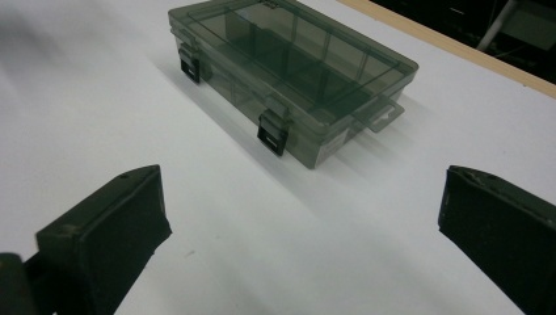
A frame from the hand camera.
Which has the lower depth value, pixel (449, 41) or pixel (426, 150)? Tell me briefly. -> It looks like pixel (426, 150) is nearer.
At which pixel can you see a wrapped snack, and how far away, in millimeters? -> I don't see a wrapped snack.
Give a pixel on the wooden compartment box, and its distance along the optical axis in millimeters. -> I don't see any wooden compartment box in this image.
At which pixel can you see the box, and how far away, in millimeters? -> (295, 72), 270mm
